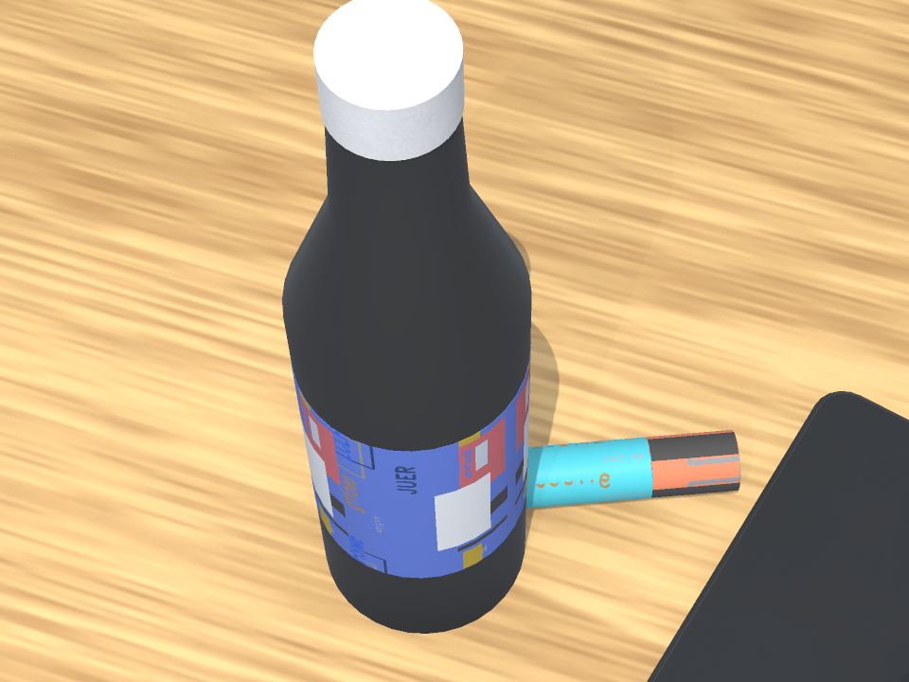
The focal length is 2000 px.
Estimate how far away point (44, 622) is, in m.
0.587
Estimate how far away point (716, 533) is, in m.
0.597
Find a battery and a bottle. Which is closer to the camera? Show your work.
Battery: pixel (632, 469), depth ≈ 58.9 cm
Bottle: pixel (409, 332), depth ≈ 45.0 cm
Depths: 45.0 < 58.9
Answer: bottle
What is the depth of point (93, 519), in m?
0.604
